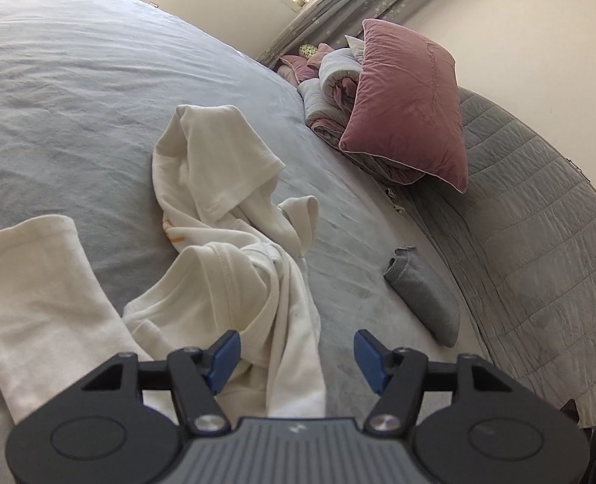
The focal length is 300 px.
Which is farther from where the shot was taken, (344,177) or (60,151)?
(344,177)

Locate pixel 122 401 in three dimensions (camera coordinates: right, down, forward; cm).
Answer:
(-4.5, 4.0, 5.8)

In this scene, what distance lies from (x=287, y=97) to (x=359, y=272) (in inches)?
33.95

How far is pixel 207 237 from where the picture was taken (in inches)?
8.90

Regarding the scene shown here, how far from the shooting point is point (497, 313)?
708mm

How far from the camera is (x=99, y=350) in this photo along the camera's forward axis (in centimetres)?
12.2

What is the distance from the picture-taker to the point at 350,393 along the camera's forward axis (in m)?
0.27

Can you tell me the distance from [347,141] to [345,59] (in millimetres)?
468

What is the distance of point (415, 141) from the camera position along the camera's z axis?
30.33 inches

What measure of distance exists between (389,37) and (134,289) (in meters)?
1.08

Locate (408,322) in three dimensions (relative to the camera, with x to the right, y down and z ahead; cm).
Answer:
(19.0, 13.6, 47.8)

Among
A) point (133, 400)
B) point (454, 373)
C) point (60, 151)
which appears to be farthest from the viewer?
point (60, 151)

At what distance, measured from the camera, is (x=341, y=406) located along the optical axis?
0.805 ft

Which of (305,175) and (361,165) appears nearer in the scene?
(305,175)

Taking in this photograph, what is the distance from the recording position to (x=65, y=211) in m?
0.18

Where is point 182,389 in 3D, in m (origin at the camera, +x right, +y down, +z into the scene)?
(-0.032, 0.040, 0.070)

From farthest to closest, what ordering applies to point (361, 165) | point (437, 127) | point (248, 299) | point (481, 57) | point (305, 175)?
point (481, 57) > point (361, 165) > point (437, 127) > point (305, 175) > point (248, 299)

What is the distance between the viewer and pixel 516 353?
618mm

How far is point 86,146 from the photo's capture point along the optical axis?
235 mm

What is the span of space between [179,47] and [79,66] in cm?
45.3

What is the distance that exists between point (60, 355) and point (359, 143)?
84.2 centimetres

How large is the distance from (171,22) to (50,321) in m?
1.22

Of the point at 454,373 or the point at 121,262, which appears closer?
the point at 454,373
